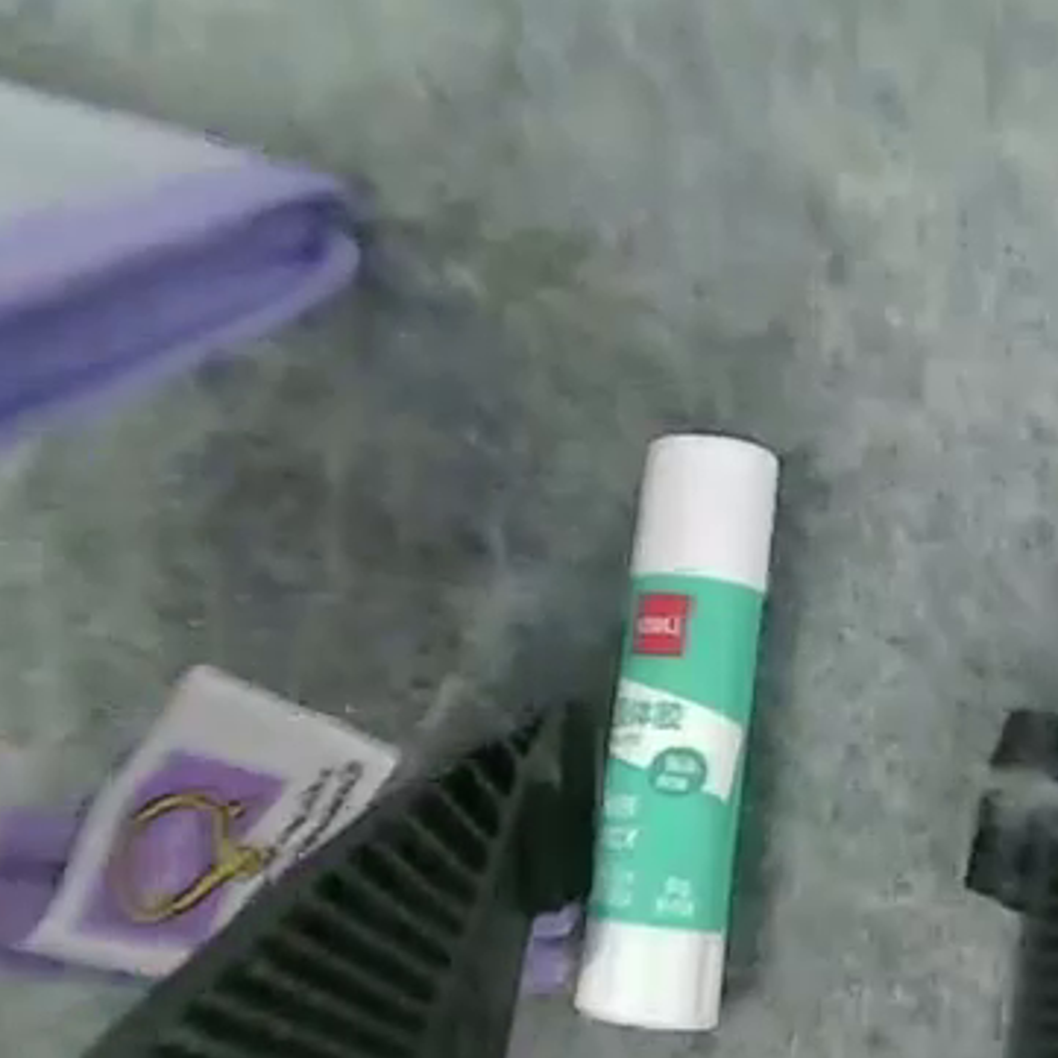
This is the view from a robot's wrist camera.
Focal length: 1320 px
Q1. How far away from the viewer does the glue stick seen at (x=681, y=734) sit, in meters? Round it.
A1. 0.18 m

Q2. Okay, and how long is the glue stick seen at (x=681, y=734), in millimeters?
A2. 81 mm

